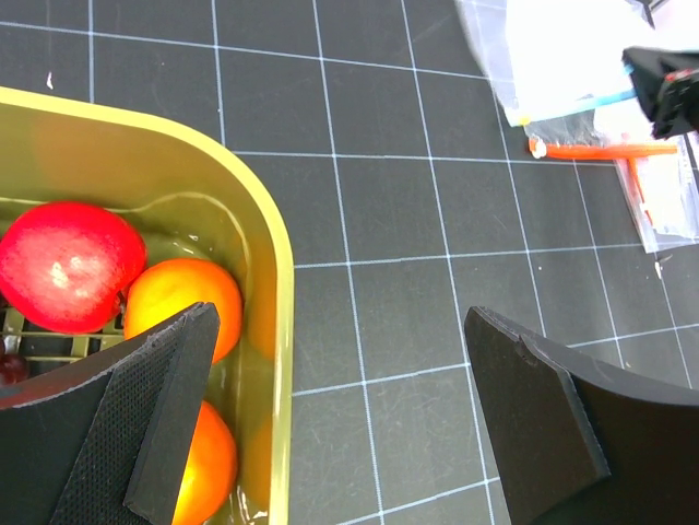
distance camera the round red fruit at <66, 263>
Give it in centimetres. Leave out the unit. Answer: 23.5
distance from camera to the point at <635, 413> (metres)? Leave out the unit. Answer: 0.064
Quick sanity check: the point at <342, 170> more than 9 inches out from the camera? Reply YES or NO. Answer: YES.
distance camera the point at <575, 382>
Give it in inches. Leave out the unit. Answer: 3.2
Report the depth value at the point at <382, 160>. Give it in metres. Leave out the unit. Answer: 0.436
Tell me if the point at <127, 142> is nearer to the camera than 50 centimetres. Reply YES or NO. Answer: YES.
